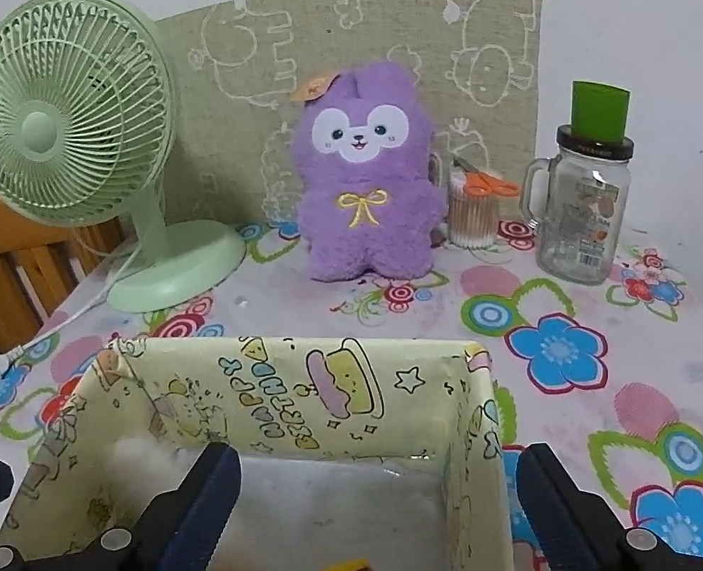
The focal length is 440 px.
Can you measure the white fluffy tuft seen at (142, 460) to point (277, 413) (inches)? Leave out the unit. 3.5
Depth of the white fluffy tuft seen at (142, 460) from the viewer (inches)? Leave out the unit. 8.5
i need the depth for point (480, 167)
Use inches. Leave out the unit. 19.0
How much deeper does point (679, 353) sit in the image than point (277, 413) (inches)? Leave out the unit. 2.8
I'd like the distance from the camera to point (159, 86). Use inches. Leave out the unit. 11.6
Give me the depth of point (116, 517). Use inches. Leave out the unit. 7.2
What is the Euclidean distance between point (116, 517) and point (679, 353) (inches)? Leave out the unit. 16.6
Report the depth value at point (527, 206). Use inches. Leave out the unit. 16.3
